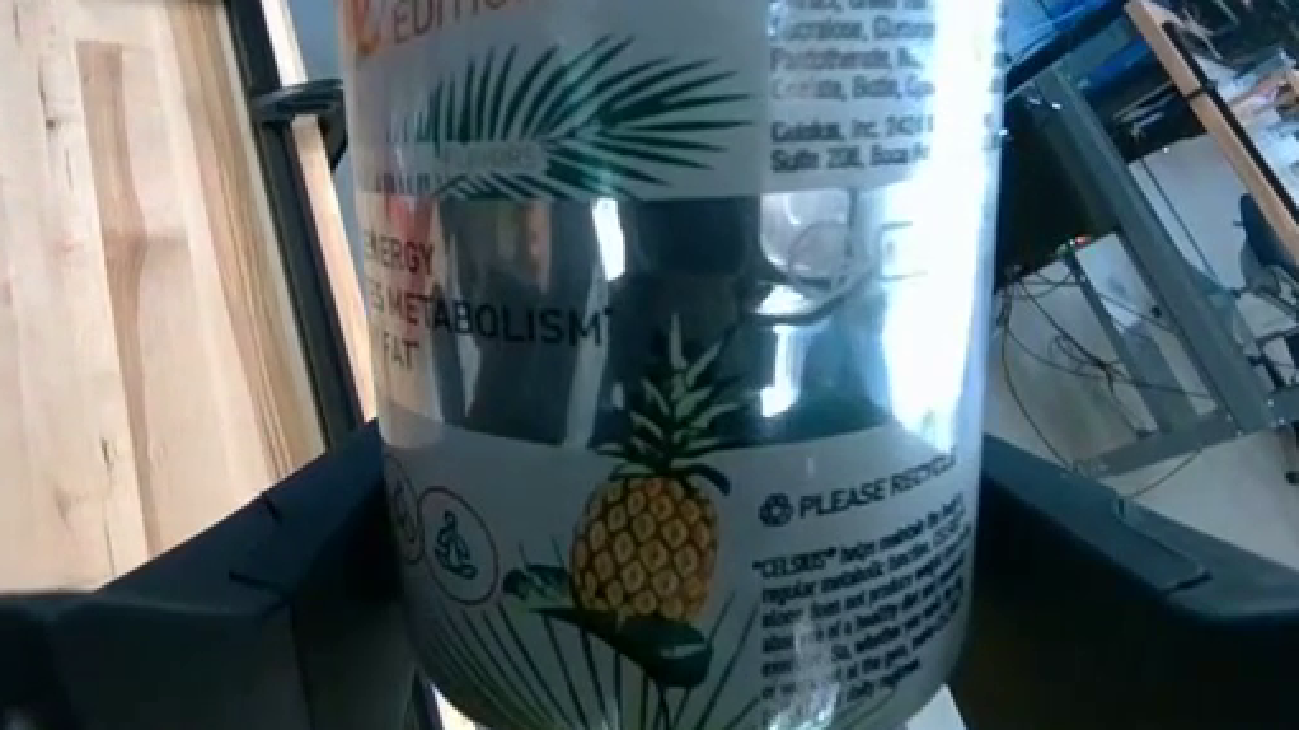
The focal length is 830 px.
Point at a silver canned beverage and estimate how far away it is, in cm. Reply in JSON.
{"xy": [669, 13], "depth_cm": 6.1}
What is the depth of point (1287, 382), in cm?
240.8
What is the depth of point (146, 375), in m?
0.436
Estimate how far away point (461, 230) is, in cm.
6.7
